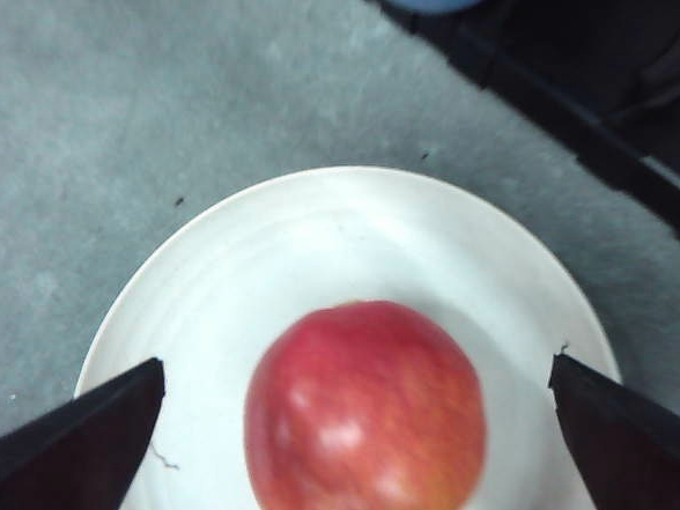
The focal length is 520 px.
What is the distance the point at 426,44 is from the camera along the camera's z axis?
0.863 feet

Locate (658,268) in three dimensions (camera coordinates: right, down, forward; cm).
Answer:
(12.8, 0.6, 20.8)

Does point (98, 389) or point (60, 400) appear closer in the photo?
point (98, 389)

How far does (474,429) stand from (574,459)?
0.04 meters

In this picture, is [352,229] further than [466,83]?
No

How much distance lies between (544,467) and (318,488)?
0.316ft

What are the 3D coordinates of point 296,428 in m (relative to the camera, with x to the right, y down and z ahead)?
(-0.012, 0.047, 0.143)

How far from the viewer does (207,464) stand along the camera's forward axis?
0.685 feet

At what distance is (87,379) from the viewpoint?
206 mm

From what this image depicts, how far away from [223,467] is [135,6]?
256 millimetres

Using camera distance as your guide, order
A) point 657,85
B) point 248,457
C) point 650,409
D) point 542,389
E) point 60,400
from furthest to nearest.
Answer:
1. point 60,400
2. point 657,85
3. point 248,457
4. point 542,389
5. point 650,409

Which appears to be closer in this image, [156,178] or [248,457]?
[248,457]

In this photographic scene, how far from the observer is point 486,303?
0.21m

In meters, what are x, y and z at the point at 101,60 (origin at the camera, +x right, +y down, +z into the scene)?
(-0.132, -0.108, 0.295)

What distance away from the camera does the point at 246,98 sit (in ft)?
0.89

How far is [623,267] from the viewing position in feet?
0.69

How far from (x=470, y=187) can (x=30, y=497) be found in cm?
19.9

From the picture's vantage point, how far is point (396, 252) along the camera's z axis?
0.744ft

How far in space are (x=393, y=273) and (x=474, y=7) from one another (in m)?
0.12

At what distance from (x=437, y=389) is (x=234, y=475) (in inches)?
4.11

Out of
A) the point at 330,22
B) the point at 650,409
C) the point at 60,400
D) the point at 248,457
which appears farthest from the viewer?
the point at 330,22

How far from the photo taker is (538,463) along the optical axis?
0.19 metres

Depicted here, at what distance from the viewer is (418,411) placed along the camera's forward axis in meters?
0.14
